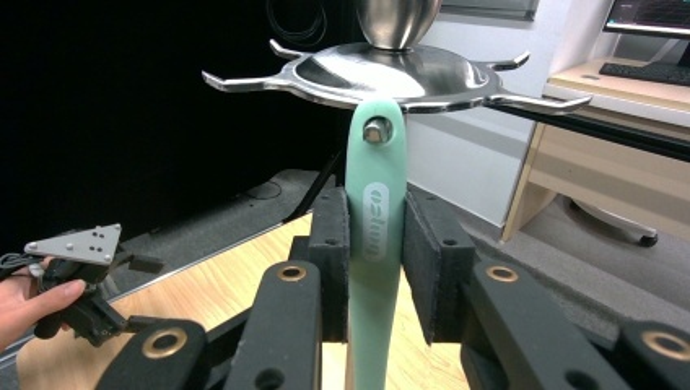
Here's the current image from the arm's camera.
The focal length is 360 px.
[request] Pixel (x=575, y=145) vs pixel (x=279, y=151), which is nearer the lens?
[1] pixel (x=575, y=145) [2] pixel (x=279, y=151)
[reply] 1
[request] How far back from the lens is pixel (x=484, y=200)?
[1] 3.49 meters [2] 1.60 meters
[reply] 2
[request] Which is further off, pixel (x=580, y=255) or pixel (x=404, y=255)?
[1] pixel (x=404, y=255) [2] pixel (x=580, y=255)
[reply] 2
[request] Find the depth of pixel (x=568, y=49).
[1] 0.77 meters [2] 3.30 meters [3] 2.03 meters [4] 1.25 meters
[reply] 4
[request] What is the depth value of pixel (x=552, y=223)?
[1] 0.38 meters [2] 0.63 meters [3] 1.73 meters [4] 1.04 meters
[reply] 3
